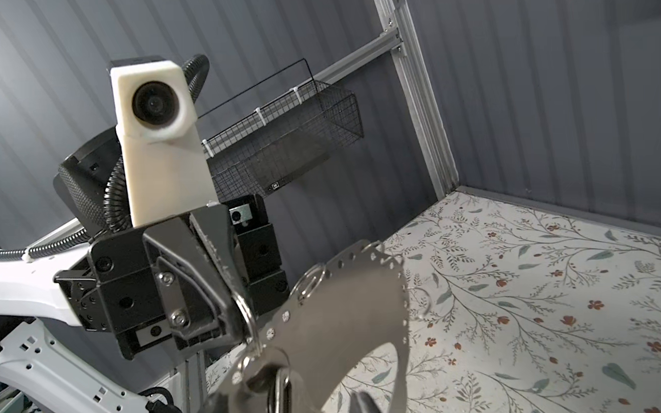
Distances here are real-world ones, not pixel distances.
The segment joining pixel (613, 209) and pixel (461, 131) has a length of 314 mm.
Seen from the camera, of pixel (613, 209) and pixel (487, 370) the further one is pixel (613, 209).
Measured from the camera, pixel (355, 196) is 855 mm away.
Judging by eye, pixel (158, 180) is 167 mm from the camera.
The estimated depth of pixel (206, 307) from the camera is 159 mm.
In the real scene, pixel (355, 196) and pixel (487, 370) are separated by 471 mm, point to point.
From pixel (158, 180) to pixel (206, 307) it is 67 mm.
